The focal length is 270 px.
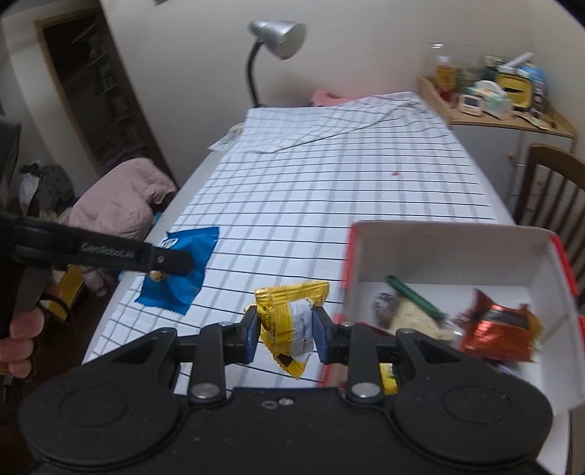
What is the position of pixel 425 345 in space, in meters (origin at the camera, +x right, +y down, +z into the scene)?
(0.046, 0.032, 0.079)

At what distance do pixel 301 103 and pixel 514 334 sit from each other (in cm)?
110.2

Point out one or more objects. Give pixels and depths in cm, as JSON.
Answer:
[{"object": "red box", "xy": [450, 252], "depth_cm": 30.0}, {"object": "yellow snack packet", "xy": [289, 322], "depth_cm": 12.8}]

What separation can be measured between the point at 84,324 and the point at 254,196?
157.5cm

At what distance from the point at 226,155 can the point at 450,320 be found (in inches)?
30.78

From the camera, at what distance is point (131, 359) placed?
0.072 m

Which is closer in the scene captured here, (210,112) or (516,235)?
(516,235)

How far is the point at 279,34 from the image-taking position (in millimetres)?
604

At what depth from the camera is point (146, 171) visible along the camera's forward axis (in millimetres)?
1089

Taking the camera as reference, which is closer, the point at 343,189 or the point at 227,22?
the point at 343,189

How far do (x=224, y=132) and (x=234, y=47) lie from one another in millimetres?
415

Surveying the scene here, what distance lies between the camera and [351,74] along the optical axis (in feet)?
2.941

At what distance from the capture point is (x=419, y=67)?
0.801 meters

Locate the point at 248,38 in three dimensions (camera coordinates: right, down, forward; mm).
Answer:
(-159, -843, 836)

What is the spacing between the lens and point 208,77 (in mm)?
978

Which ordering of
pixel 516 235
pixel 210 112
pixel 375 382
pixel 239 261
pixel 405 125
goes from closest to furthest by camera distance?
1. pixel 375 382
2. pixel 516 235
3. pixel 239 261
4. pixel 405 125
5. pixel 210 112

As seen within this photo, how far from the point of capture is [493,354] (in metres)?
0.210

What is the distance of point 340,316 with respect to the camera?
23.7 cm
